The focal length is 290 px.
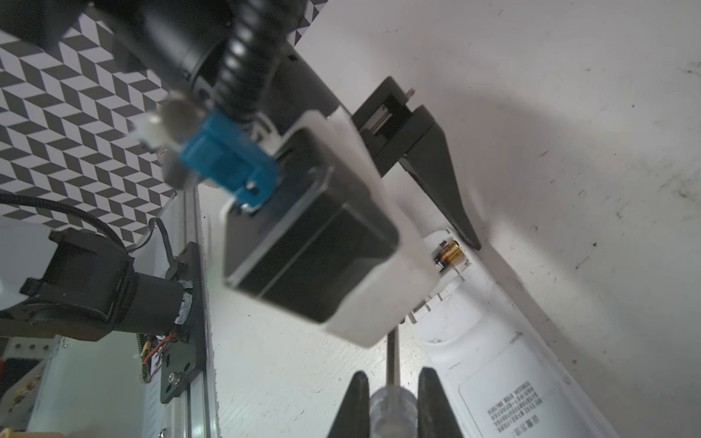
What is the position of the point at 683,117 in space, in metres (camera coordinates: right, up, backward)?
(0.167, 0.049, -0.127)

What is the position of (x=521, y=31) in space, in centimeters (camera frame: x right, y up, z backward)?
(13.3, 13.7, -21.4)

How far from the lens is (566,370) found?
0.400 ft

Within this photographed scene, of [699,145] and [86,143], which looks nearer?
[699,145]

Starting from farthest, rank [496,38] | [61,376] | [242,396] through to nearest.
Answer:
1. [61,376]
2. [242,396]
3. [496,38]

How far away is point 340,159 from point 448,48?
25.3 centimetres

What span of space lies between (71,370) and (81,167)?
0.357 meters

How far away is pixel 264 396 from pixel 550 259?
0.786ft

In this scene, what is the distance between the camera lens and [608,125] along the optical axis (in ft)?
0.486

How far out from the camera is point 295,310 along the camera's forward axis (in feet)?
0.225

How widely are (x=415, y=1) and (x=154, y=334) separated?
1.567ft

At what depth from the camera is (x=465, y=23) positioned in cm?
26.0

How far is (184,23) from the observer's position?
0.122 meters

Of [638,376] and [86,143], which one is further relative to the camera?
[86,143]

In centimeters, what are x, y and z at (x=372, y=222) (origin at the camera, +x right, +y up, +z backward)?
(0.5, -0.1, -6.2)

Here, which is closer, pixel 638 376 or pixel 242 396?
pixel 638 376

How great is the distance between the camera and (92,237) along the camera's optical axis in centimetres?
32.8

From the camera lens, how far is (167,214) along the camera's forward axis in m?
0.614

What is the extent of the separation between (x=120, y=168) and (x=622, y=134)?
74.8 cm

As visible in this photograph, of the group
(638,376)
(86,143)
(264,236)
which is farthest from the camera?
(86,143)

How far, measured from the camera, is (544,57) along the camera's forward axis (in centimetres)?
19.1

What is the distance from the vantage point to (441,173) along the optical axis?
0.456ft
